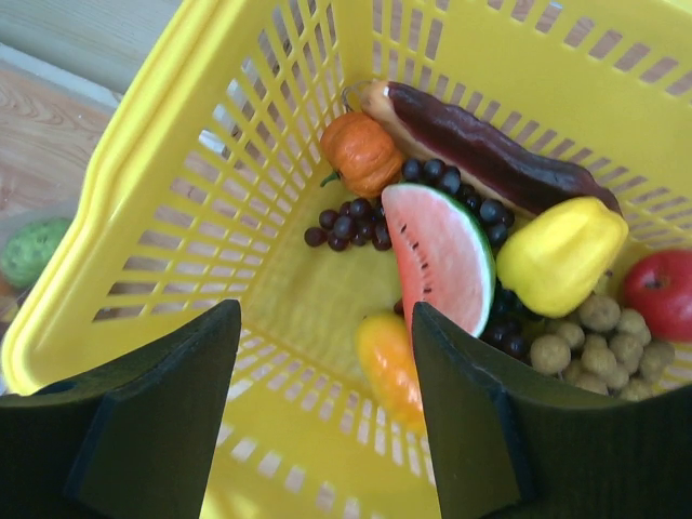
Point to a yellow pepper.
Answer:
(562, 254)

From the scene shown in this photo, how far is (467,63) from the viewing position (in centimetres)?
29.8

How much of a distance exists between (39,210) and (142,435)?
1.556ft

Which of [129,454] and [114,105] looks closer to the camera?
[129,454]

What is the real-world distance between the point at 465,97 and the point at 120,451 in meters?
0.34

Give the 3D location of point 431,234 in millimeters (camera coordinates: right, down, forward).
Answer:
(69, -17, 325)

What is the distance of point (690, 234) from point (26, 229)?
57.8cm

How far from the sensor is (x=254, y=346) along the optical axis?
0.38 m

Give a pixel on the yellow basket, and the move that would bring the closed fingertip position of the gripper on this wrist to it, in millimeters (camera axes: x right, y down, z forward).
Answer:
(142, 142), offset (-89, -74, 49)

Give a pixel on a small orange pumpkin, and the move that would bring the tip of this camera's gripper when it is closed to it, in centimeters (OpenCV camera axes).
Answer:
(362, 151), offset (2.3, -10.7, 20.2)

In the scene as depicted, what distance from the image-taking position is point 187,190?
0.24 m

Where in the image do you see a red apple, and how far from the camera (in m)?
[660,293], 0.346 m

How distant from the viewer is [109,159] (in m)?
0.19

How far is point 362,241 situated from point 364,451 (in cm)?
18.9

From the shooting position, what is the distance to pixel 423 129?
36.5cm

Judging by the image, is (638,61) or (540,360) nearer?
(638,61)

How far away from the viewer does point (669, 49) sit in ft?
0.70

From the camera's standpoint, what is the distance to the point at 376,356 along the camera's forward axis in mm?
364

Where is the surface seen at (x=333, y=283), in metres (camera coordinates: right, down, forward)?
(-0.009, 0.027, 0.421)

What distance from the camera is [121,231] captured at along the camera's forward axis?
20.7 centimetres

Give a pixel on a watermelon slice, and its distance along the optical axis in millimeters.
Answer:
(438, 254), 323 millimeters

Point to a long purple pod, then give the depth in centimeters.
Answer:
(487, 142), 34.4 centimeters

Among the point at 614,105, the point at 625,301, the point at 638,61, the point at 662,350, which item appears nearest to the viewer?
the point at 638,61
